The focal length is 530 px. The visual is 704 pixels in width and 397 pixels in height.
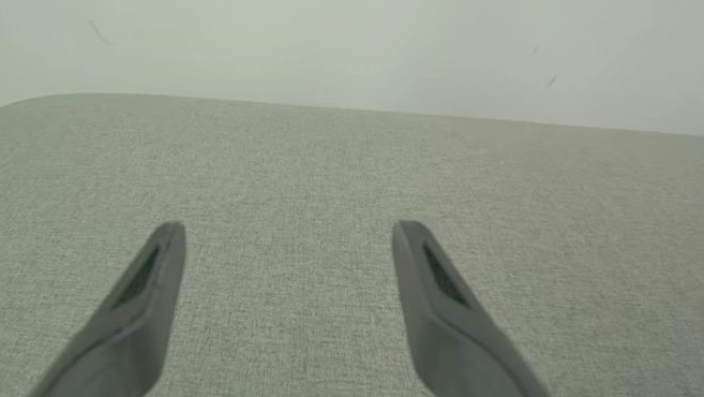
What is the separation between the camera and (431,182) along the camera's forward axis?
14.05 inches

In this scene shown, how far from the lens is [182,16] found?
0.582 metres

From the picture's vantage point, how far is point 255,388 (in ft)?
0.708

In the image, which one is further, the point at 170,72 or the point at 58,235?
the point at 170,72

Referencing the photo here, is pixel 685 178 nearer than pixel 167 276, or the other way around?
pixel 167 276

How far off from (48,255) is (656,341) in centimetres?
30.5

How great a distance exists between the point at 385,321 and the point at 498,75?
46.8 centimetres

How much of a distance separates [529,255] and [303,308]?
0.131m

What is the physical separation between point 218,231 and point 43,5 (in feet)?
1.528

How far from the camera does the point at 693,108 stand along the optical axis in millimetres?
681

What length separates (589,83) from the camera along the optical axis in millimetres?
656

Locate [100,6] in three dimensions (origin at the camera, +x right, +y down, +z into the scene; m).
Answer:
(-0.294, -0.225, 0.570)

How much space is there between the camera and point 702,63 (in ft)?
2.146

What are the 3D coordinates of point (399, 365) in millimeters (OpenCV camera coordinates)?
(19, 72, 233)

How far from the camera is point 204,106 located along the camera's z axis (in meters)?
0.451

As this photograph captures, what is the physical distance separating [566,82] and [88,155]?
543 mm

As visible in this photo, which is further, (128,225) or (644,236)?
(644,236)

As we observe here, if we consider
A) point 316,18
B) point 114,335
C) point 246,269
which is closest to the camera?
point 114,335

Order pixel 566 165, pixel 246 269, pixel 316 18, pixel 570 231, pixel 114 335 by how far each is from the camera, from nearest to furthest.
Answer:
pixel 114 335 < pixel 246 269 < pixel 570 231 < pixel 566 165 < pixel 316 18

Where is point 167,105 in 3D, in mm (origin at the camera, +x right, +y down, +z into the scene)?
(-166, -84, 450)

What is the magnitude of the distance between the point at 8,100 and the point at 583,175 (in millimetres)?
651

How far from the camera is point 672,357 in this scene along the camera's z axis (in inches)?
10.14

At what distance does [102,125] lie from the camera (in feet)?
1.310
